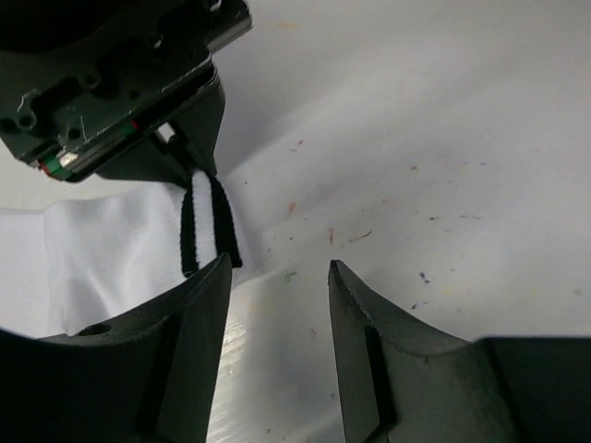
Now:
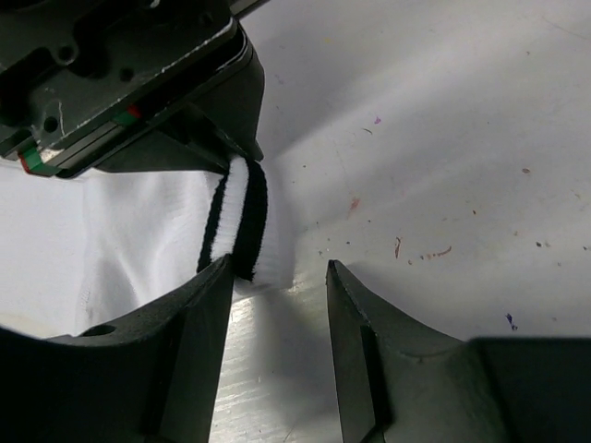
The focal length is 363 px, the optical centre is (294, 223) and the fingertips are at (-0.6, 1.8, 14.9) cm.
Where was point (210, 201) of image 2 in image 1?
[177, 213]
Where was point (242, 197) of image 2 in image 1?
[209, 203]
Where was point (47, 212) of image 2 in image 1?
out of view
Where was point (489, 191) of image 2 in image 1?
[391, 185]
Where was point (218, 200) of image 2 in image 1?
[189, 208]
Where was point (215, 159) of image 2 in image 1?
[182, 171]
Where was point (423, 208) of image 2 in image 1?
[345, 203]
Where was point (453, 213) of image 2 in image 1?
[368, 204]
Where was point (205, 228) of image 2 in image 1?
[179, 235]
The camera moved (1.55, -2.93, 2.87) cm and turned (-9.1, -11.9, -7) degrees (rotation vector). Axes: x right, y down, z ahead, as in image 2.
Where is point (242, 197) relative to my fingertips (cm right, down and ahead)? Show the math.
Match in image 1: (209, 203)
Lens distortion: small
Corrected for the turn = (209, 203) rotated by (9.1, 11.9, 7) degrees = (291, 140)
Parallax in y = 140 − 197 = -57 px
Pixels from centre = 140 − 223 = -83 px
Depth = (focal length × move down − pixels from centre × move ahead) ÷ parallax = (363 × (-2.93) − (-83) × 2.87) ÷ (-57) = (-1063.59 − (-238.21)) ÷ (-57) = -825.38 ÷ (-57) = 14.5 cm
Right of the camera = (x − centre x) × depth ÷ focal length = (242 − 294) × 14.5 ÷ 363 = -2.1 cm
Down from the camera = (y − centre y) × depth ÷ focal length = (197 − 223) × 14.5 ÷ 363 = -1.0 cm
From the fingertips = (right, down, depth) − fingertips = (-2.1, -1.0, 14.5) − (-0.6, 1.8, 14.9) = (-1.5, -2.8, -0.4) cm
Would closing now pinch that exact spot? no
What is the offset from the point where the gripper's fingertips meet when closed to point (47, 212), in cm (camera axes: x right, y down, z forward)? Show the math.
Match in image 1: out of view, so can't triangulate
Estimated depth ≈ 20.3 cm
Right of the camera ≈ -14.0 cm
Down from the camera ≈ -0.6 cm
From the fingertips = (right, down, depth) − fingertips = (-14.0, -0.6, 20.3) − (-0.6, 1.8, 14.9) = (-13.4, -2.4, 5.4) cm
Would closing now pinch that exact spot? no
